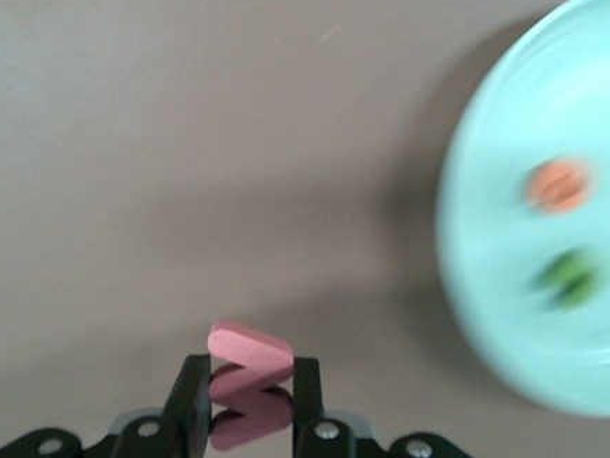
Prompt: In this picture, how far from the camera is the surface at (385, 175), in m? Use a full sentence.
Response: Measured from the camera, the surface at (385, 175) is 0.248 m away.

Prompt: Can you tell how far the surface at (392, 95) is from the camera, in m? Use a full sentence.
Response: Along the camera's viewing axis, the surface at (392, 95) is 0.242 m out.

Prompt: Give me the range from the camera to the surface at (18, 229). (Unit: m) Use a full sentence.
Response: The surface at (18, 229) is at a depth of 0.226 m.

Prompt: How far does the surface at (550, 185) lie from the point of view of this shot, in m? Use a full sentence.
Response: From the lens, the surface at (550, 185) is about 0.254 m away.

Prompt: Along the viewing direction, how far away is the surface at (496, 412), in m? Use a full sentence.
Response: Seen from the camera, the surface at (496, 412) lies at a depth of 0.280 m.

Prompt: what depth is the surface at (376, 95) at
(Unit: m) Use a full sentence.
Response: The surface at (376, 95) is at a depth of 0.241 m.

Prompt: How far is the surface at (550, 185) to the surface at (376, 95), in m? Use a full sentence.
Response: A string stretched from the surface at (550, 185) to the surface at (376, 95) would measure 0.093 m.

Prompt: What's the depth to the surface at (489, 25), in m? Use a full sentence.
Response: The picture puts the surface at (489, 25) at a depth of 0.243 m.

